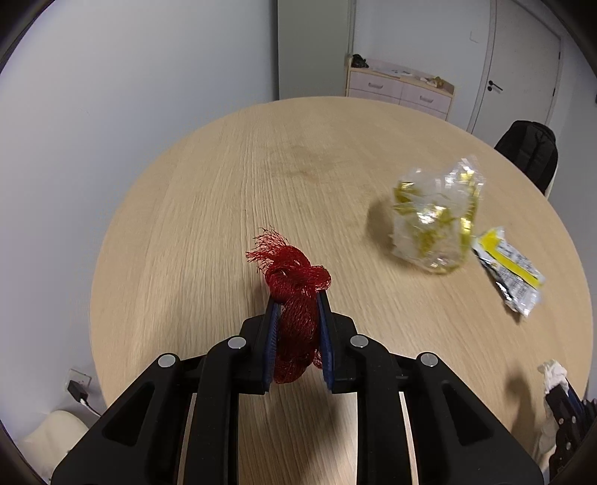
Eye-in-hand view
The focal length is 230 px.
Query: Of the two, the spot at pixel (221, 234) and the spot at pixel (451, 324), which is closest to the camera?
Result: spot at pixel (451, 324)
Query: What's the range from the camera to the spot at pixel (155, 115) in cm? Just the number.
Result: 50.6
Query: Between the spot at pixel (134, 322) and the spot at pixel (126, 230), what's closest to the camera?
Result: spot at pixel (134, 322)
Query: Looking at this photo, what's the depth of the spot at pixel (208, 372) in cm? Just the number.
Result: 5.7
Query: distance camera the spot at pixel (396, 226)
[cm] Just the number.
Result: 16.8
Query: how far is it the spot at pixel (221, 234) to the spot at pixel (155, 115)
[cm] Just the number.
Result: 60.0
